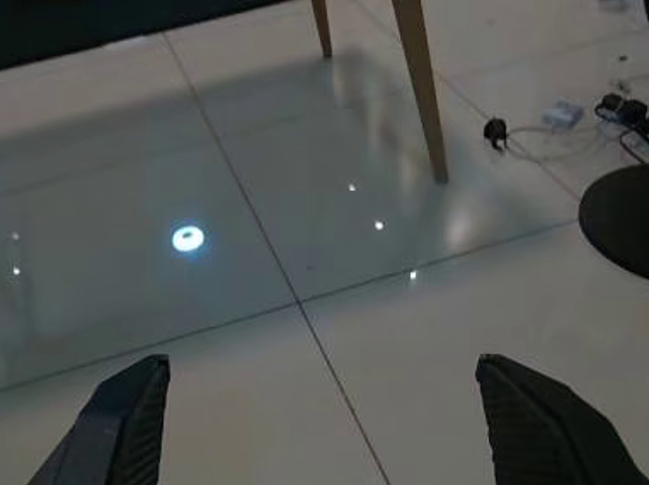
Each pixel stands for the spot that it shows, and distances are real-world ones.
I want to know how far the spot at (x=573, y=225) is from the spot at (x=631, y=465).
120.9 cm
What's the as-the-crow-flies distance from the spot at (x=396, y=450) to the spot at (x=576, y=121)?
86.5 cm
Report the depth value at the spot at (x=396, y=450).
90.7 cm
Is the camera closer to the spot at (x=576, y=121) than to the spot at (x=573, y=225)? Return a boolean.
false
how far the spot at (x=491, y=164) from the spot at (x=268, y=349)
60.8 cm
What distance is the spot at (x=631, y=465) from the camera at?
8.3 cm
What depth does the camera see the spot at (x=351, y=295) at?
112.6 cm
